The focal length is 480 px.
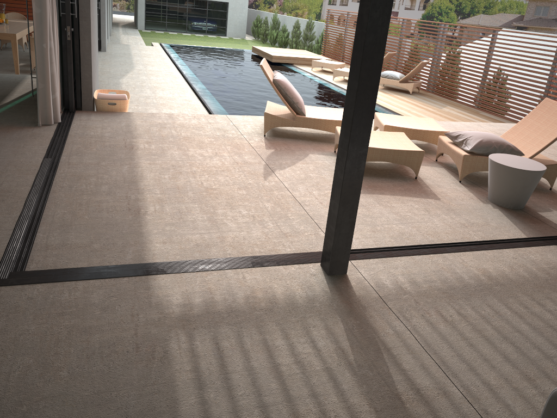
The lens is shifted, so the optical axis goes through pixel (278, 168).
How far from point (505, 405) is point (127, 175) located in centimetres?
317

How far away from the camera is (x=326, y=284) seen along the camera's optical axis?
9.01 feet

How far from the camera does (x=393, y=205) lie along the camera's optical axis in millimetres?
4046

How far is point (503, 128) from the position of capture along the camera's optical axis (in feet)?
24.9

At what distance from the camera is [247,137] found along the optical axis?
218 inches

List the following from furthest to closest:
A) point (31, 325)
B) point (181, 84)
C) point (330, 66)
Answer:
point (330, 66) → point (181, 84) → point (31, 325)

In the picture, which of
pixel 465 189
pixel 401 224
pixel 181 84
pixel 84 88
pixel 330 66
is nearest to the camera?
pixel 401 224

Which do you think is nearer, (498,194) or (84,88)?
(498,194)

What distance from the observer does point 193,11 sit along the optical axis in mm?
30141

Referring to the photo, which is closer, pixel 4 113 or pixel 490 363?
pixel 490 363

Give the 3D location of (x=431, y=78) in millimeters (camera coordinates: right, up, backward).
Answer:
(3916, 2308, -12337)

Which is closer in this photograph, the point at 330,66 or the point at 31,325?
the point at 31,325

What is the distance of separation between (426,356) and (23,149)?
379 centimetres

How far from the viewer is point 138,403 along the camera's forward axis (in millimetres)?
1831

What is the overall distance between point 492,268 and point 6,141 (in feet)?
14.0

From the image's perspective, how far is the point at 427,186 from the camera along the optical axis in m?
4.59

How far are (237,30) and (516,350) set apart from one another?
30739 millimetres

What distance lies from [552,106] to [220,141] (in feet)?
11.7

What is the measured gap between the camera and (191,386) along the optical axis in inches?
76.3

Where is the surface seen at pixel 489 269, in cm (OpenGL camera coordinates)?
(137, -66, -312)

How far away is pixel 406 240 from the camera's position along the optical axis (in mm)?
3444

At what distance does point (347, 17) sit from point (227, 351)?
16.1 m

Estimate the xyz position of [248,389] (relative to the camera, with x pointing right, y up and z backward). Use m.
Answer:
(-0.12, -0.90, -1.95)
